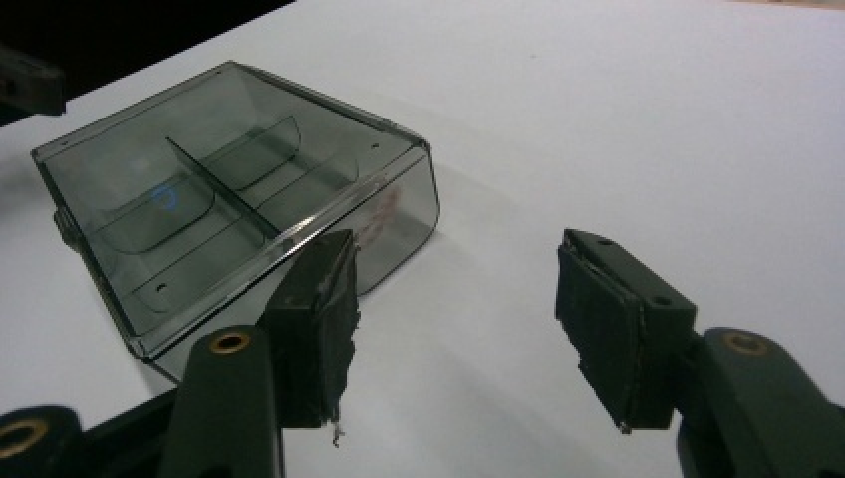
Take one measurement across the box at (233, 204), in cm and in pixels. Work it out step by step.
Actual size ≈ 13.3 cm
Opposite edges: (90, 271), (401, 127)
Size in pixels = √((401 − 90)² + (271 − 127)²) = 343 px
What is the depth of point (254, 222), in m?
0.211
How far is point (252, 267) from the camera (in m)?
0.143
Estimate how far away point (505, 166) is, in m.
0.230
